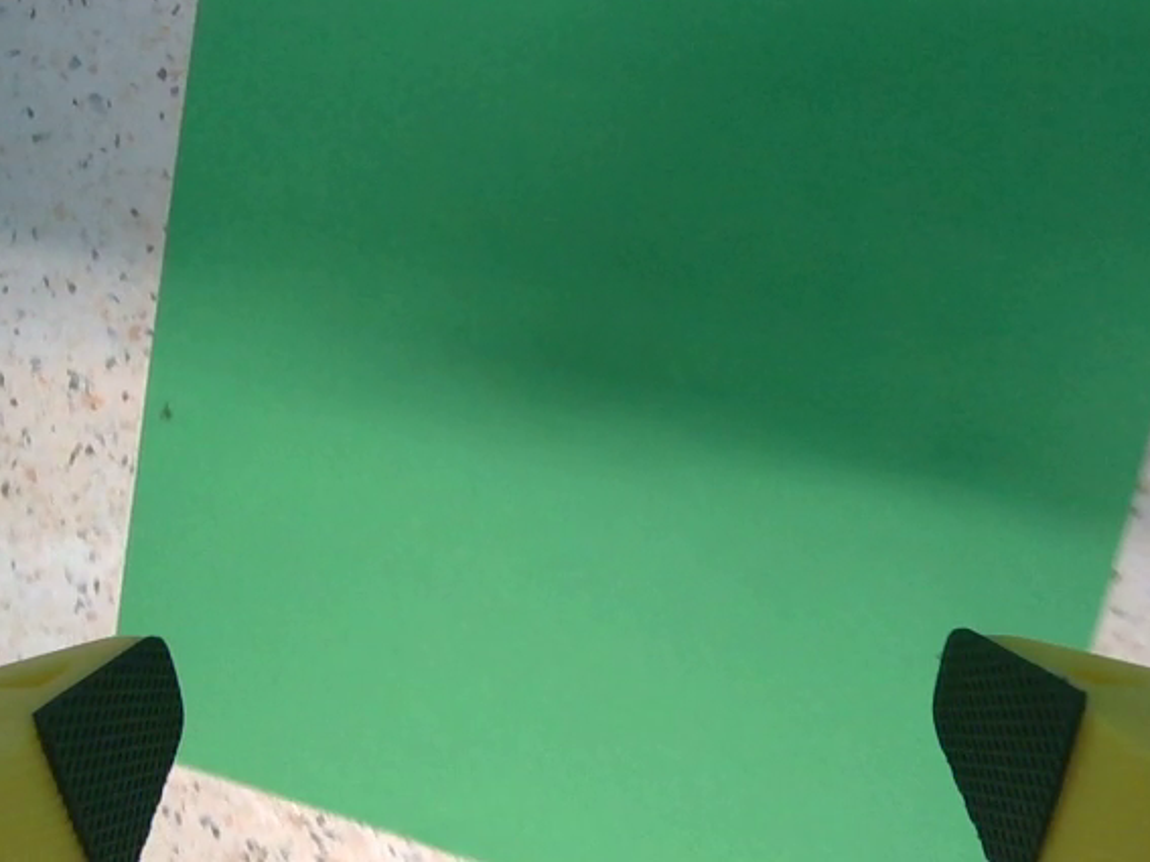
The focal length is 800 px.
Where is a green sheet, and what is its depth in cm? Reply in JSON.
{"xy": [672, 295], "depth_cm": 15.2}
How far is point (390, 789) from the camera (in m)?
0.172
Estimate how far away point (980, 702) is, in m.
0.086
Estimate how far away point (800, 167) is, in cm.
14.6
